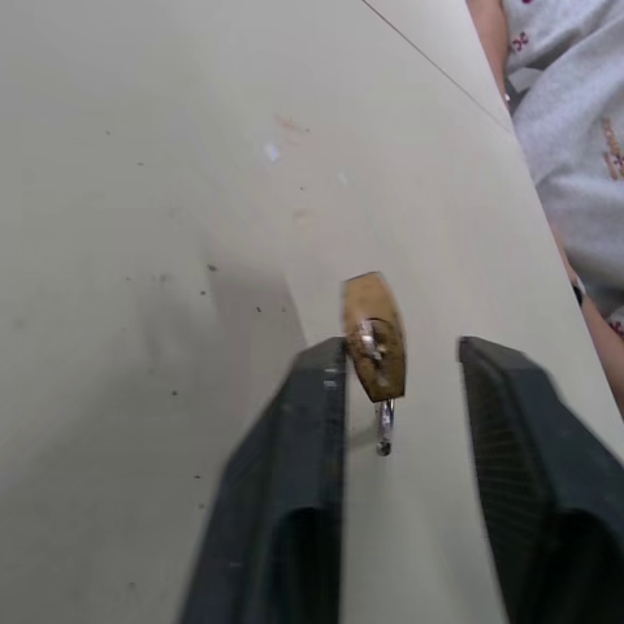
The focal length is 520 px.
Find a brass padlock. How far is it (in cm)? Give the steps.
Position in the image: (373, 341)
Edges: (353, 368), (406, 357)
Size in the image = √((406 − 353)² + (368 − 357)²) = 54 px
Real size ≈ 1.1 cm
Depth = focal length × real size / size in the image = 520 × 1.1 / 54 = 10.6 cm
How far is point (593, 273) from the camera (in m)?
0.71
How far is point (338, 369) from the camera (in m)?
0.08
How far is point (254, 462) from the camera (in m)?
0.07
